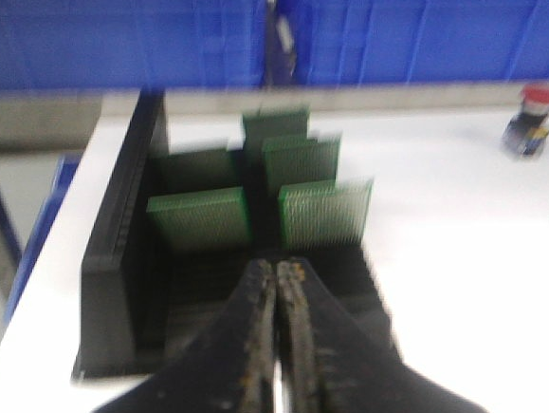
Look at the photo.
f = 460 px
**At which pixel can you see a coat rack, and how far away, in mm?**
not found

